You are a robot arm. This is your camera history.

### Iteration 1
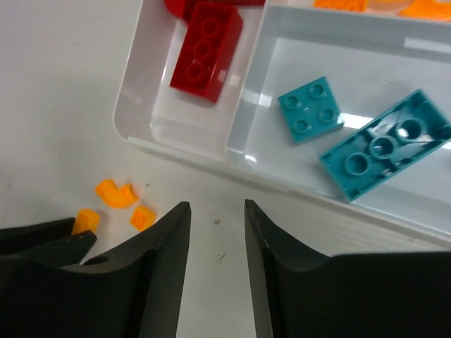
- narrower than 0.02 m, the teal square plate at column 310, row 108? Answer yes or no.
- no

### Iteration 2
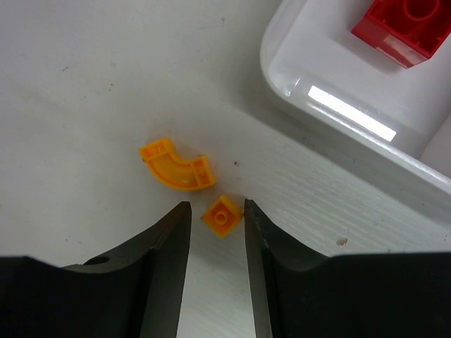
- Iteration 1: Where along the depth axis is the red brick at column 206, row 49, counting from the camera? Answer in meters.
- around 0.196 m
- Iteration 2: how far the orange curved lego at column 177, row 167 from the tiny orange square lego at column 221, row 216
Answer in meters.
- around 0.035 m
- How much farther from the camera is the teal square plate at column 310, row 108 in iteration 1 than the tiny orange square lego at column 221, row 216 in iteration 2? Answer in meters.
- 0.022 m
